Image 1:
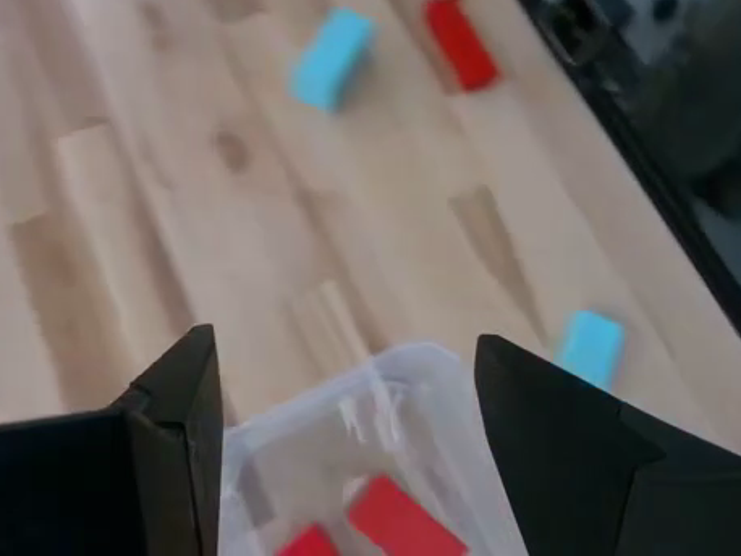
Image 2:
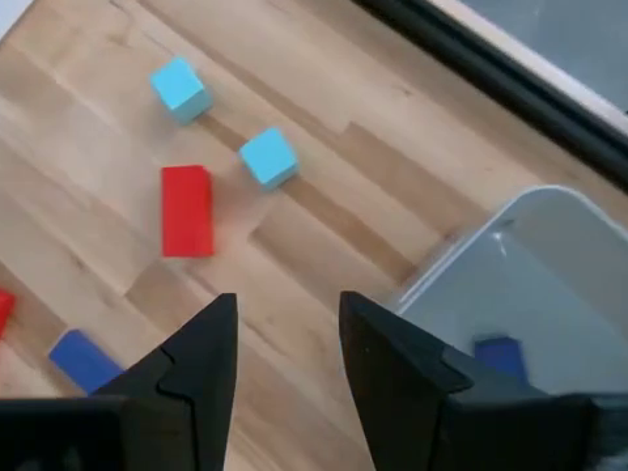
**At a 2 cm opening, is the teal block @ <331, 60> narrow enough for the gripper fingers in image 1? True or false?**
false

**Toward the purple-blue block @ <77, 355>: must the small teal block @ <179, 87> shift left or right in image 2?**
left

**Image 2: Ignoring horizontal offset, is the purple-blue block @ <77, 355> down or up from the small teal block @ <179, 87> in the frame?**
down

